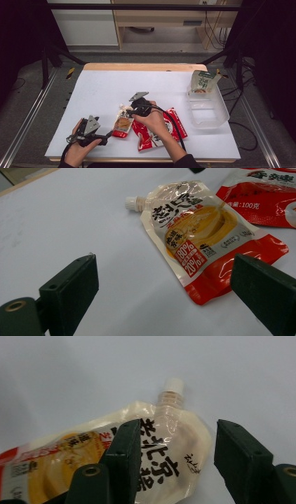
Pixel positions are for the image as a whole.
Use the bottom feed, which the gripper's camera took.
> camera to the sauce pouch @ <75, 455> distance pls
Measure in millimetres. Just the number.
144
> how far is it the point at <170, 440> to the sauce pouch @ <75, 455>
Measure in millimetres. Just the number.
68
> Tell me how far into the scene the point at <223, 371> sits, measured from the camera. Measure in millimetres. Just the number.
202
